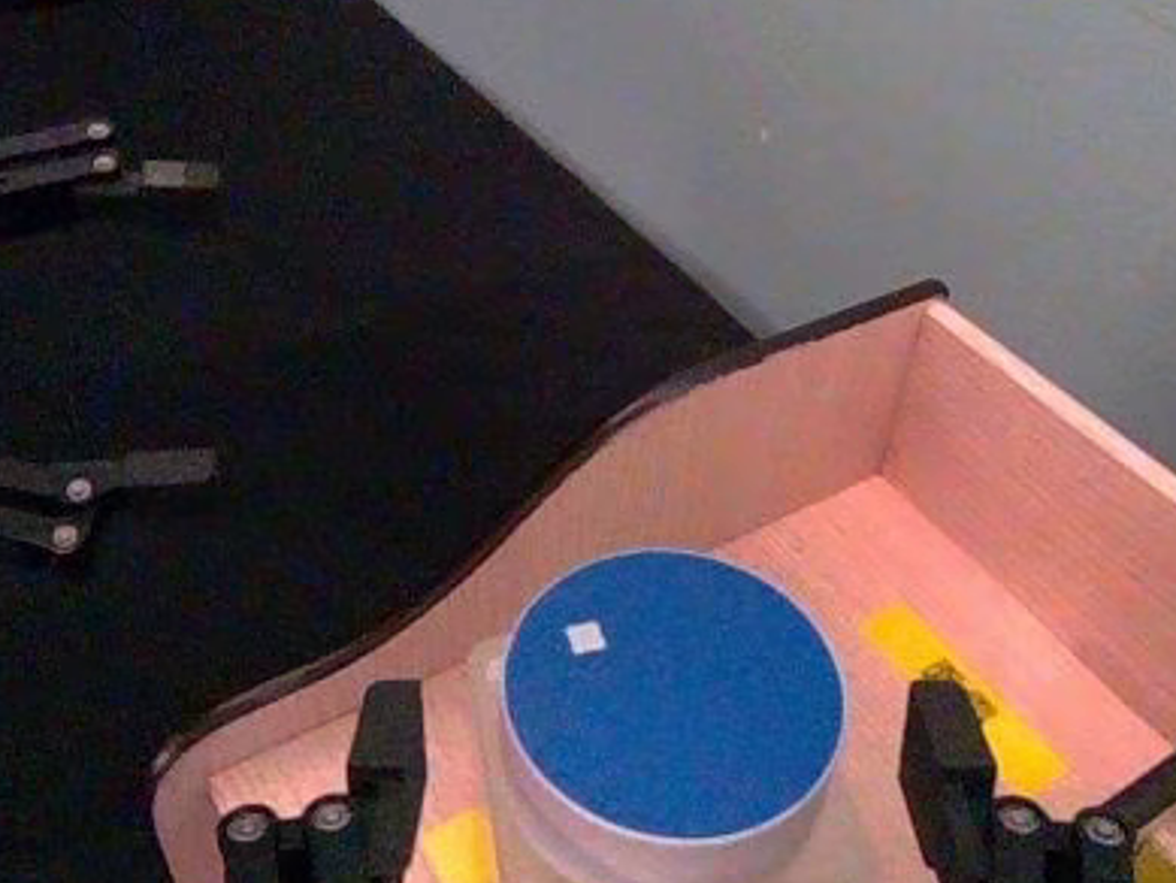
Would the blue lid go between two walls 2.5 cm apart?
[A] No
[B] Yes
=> A
